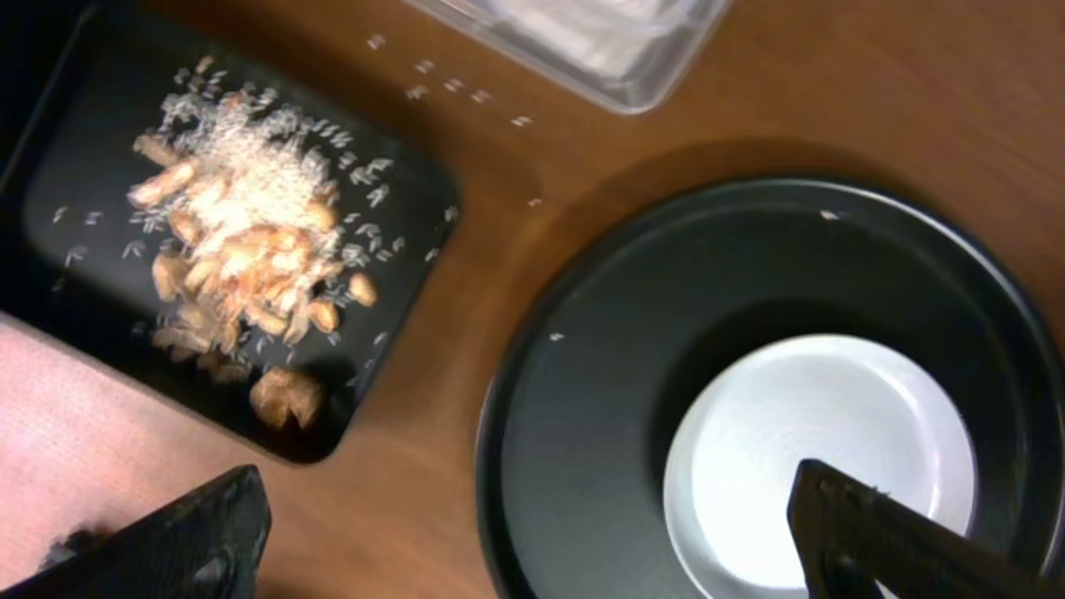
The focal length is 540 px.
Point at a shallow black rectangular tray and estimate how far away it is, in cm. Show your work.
Location: (90, 301)
Edge pixels: (133, 377), (289, 79)
Apparent size = sqrt((289 - 133)^2 + (377 - 79)^2) = 336 px
Actual size ≈ 19.7 cm
Depth = focal length * actual size / apparent size = 540 * 19.7 / 336 = 31.7 cm
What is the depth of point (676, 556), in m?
0.34
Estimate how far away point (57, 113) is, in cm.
32.1
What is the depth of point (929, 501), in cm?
34.2
